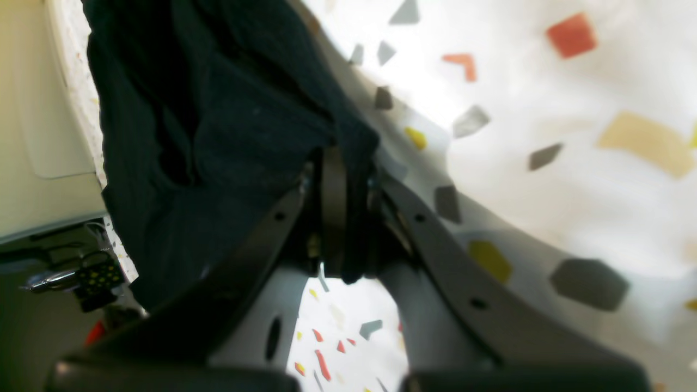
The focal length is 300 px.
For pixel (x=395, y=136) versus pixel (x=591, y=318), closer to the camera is pixel (x=591, y=318).
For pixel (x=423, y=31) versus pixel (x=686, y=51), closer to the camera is pixel (x=686, y=51).
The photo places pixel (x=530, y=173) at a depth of 7.4 centimeters.
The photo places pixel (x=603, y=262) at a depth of 6.9 centimeters.
